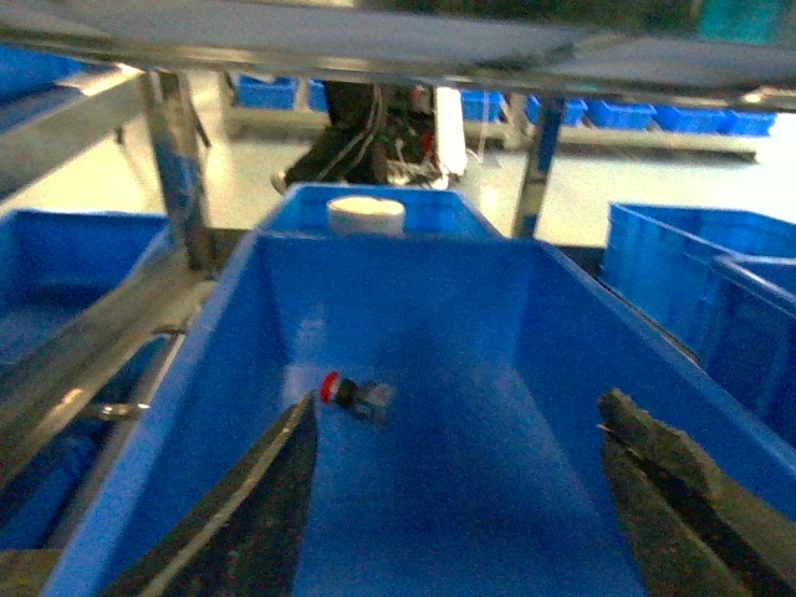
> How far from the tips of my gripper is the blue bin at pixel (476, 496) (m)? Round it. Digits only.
0.39
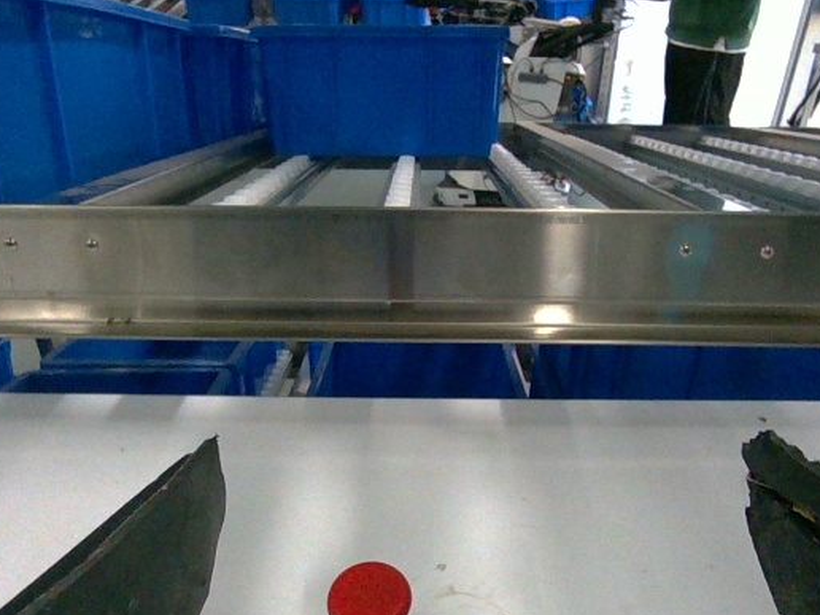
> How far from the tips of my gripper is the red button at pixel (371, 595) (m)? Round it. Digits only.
0.21
